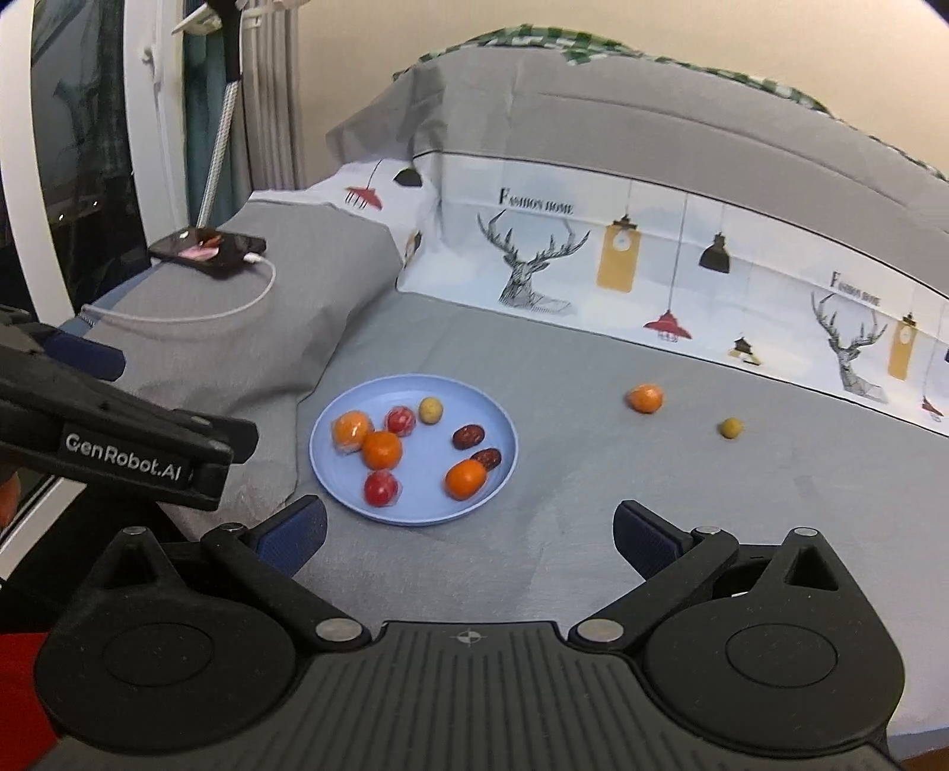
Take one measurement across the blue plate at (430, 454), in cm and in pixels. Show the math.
True size ≈ 19.8 cm
Opposite edges: (309, 449), (518, 449)
Apparent size = 518 − 309 = 209 px
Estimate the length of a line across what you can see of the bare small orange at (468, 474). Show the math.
True size ≈ 3.8 cm
Opposite edges: (449, 494), (480, 463)
Apparent size = √((480 − 449)² + (494 − 463)²) = 44 px
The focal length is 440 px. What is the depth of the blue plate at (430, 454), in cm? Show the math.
Distance = focal length × true size / apparent size = 440 × 19.8 / 209 = 41.7 cm
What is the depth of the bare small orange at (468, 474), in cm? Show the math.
Distance = focal length × true size / apparent size = 440 × 3.8 / 44 = 38.0 cm
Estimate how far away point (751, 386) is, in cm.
54.6
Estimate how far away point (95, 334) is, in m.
0.288
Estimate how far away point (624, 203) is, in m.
0.654
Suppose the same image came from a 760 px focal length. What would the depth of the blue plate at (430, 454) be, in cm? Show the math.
Distance = focal length × true size / apparent size = 760 × 19.8 / 209 = 72.0 cm
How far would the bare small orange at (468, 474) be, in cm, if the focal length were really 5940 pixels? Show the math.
Distance = focal length × true size / apparent size = 5940 × 3.8 / 44 = 513.0 cm
